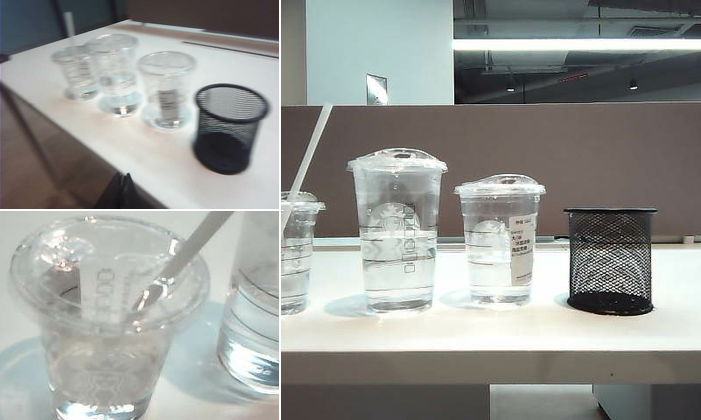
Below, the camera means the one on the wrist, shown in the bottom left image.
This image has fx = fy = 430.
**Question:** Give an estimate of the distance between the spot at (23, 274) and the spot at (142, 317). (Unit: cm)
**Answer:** 5.7 centimetres.

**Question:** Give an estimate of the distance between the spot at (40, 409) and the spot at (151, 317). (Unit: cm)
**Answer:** 11.5 centimetres.

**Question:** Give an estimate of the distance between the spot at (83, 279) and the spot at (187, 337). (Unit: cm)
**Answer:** 13.7 centimetres.

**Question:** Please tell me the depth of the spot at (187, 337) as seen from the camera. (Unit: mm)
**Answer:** 332 millimetres.

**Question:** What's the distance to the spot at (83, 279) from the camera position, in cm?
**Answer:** 21.7 centimetres.

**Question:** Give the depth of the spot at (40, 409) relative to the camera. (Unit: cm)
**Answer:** 27.1 centimetres.

